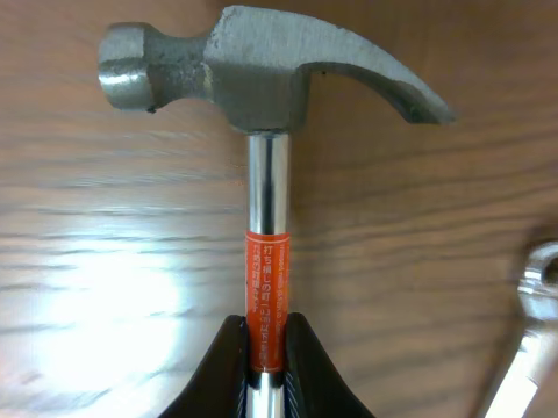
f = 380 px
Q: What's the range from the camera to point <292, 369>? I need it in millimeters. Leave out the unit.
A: 70
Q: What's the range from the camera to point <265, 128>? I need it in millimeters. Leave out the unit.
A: 75
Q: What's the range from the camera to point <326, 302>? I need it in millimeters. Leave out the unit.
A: 139
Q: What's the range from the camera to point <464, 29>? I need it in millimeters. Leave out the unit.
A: 114
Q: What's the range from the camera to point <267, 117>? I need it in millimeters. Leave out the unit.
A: 74
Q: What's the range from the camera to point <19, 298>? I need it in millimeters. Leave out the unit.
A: 130
